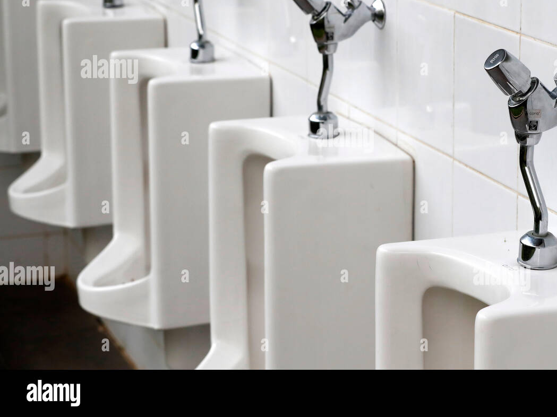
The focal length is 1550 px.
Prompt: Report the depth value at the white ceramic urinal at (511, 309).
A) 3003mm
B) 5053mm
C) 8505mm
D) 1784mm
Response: D)

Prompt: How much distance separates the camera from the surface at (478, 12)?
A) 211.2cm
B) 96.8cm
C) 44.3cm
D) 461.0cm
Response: A)

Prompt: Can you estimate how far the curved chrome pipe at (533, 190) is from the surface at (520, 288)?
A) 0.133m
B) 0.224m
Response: A)

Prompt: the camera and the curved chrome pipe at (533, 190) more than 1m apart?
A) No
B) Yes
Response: B)

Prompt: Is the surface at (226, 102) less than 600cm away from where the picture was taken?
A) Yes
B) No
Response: A)

